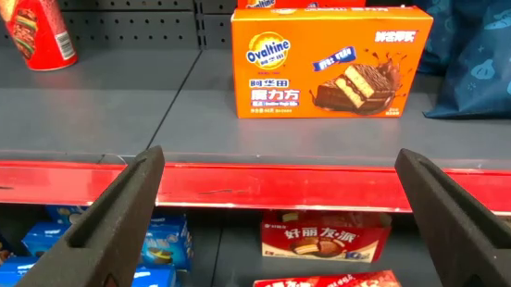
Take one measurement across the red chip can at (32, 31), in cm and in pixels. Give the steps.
True span ≈ 6.9 cm
Endpoints: (13, 41), (62, 17)
Apparent span = √((62 - 13)² + (41 - 17)²) = 55 px
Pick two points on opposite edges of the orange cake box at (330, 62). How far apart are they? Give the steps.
True span ≈ 17.0 cm
Endpoints: (233, 62), (417, 62)
Apparent span = 417 - 233 = 184 px
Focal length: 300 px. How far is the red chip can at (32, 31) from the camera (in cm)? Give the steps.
Depth = focal length · true span / apparent span = 300 · 6.9 / 55 = 37.6 cm
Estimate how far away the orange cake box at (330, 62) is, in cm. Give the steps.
Depth = focal length · true span / apparent span = 300 · 17.0 / 184 = 27.7 cm
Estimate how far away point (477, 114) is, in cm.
30.4
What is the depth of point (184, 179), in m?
0.271
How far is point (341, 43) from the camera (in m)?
0.267
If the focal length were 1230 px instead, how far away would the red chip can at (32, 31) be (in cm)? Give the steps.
Depth = focal length · true span / apparent span = 1230 · 6.9 / 55 = 154.3 cm
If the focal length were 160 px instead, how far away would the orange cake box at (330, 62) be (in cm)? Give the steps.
Depth = focal length · true span / apparent span = 160 · 17.0 / 184 = 14.8 cm
